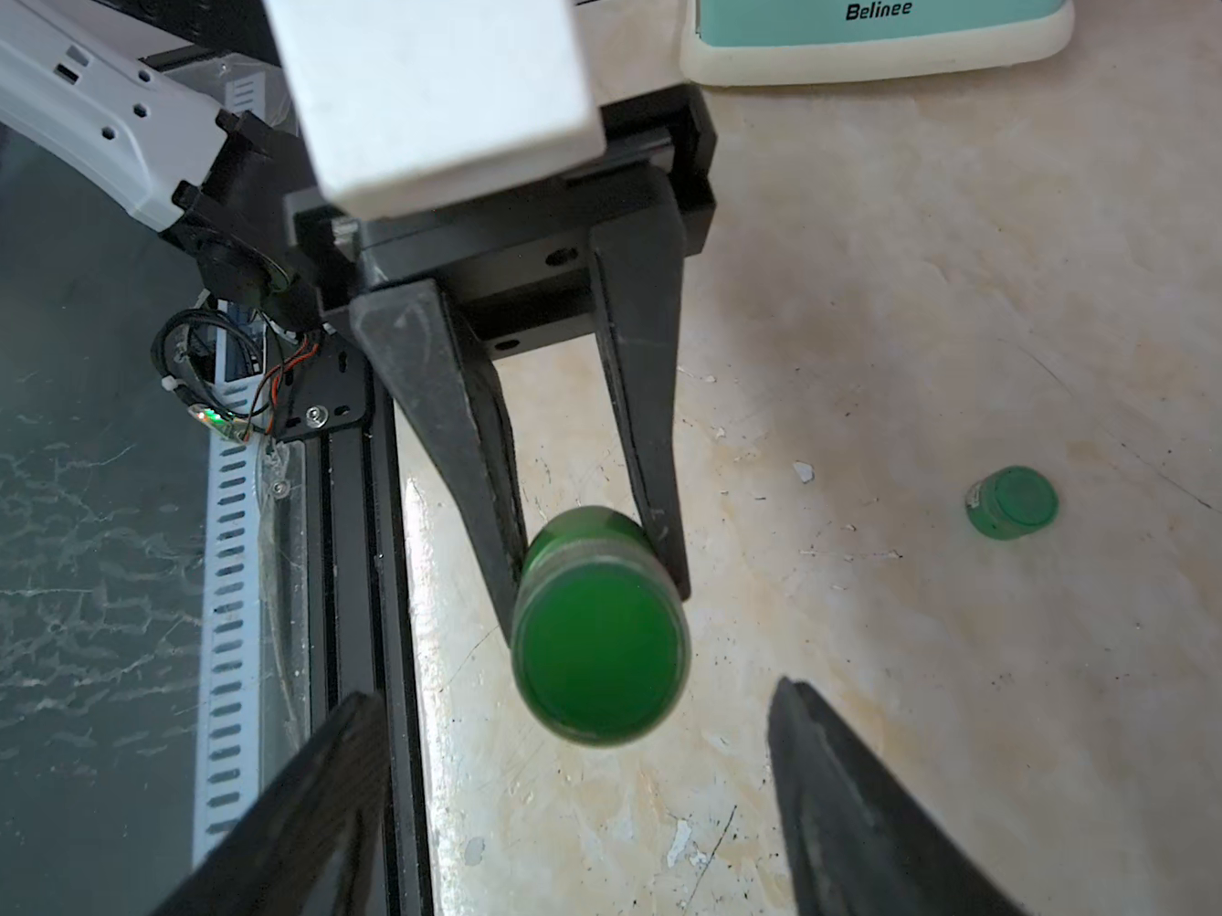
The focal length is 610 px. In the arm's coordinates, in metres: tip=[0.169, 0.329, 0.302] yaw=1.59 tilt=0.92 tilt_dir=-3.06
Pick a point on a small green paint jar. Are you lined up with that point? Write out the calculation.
Small green paint jar: at (1012, 500)
Spot straight below the gripper: (583, 719)
Gap right in the picture ≈ 0.221 m
Gap up in the picture ≈ 0.096 m
Picture right, in the arm's axes = (cos(yaw), sin(yaw)) = (cos(1.59), sin(1.59)) = (-0.019, 1.000)
Picture up, in the arm's axes = (-sin(yaw), cos(yaw)) = (-1.000, -0.019)
Move = gap right · picture right + gap up · picture up = 0.221 · (-0.019, 1.000) + 0.096 · (-1.000, -0.019) = (-0.100, 0.219) m
New position = tip + move = (0.169, 0.329) + (-0.100, 0.219) = (0.069, 0.548) m
Distance to move = √((-0.100)² + 0.219²) = 0.241 m
Lined up (within 0.02 m)? 0.241 ≥ 0.02, so no
